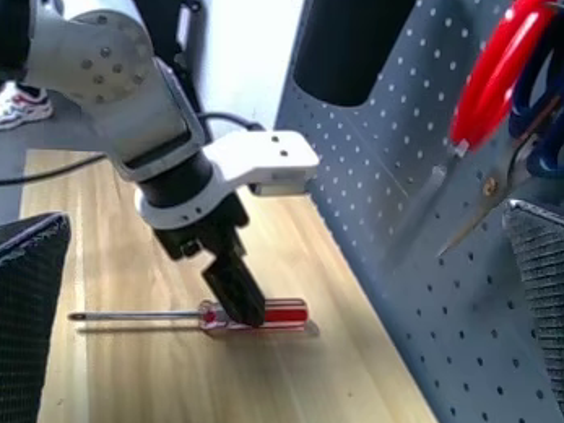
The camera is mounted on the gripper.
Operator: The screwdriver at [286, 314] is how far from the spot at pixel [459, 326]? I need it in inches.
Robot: 5 in or so.
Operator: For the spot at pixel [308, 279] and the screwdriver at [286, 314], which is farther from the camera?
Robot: The spot at pixel [308, 279] is farther.
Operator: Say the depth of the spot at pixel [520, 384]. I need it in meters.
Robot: Somewhere near 0.40 m.
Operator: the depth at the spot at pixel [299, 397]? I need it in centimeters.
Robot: Close to 45 cm.
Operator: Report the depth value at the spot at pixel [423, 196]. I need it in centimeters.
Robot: I'd say 50 cm.
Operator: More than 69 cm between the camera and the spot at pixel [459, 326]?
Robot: nope
